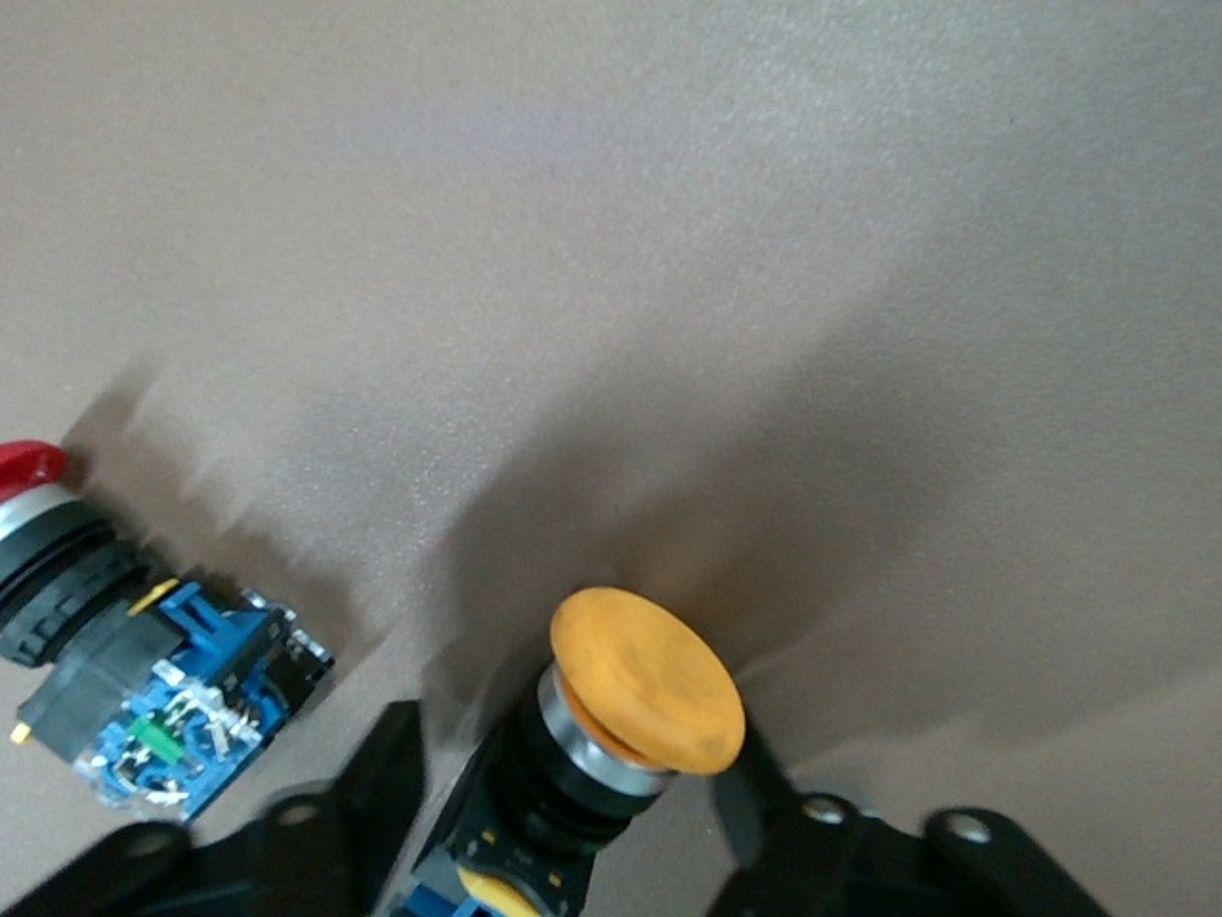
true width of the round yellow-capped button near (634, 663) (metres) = 0.037
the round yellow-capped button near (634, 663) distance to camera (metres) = 0.119
